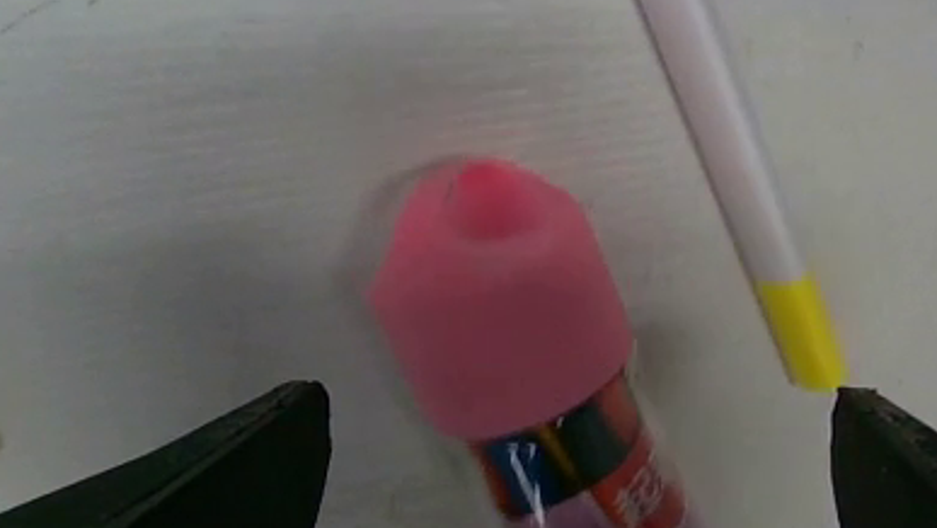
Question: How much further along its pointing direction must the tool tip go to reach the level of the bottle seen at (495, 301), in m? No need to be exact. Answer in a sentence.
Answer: In the gripper's forward direction, the gap from the tips to the bottle seen at (495, 301) measures 0.02 m.

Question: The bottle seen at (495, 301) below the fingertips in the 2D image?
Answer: No.

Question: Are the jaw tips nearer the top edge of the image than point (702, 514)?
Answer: Yes.

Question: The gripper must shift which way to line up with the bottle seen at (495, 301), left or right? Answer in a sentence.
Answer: Relative to the end effector, the bottle seen at (495, 301) falls on the left.

